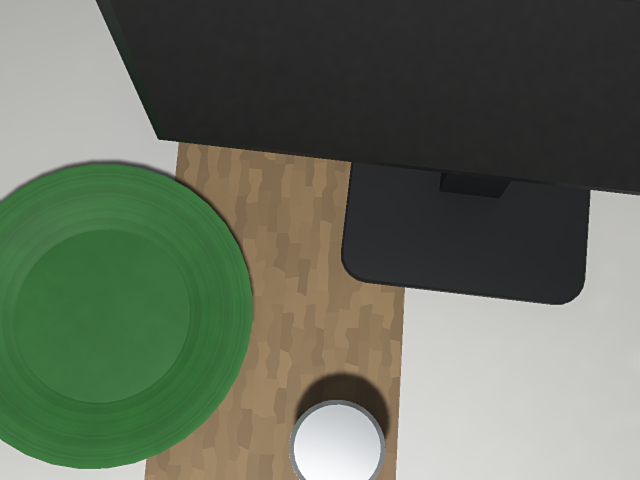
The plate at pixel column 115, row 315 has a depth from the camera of 0.91 meters.
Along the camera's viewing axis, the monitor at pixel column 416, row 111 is 0.72 meters out.
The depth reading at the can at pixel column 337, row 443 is 0.78 meters.
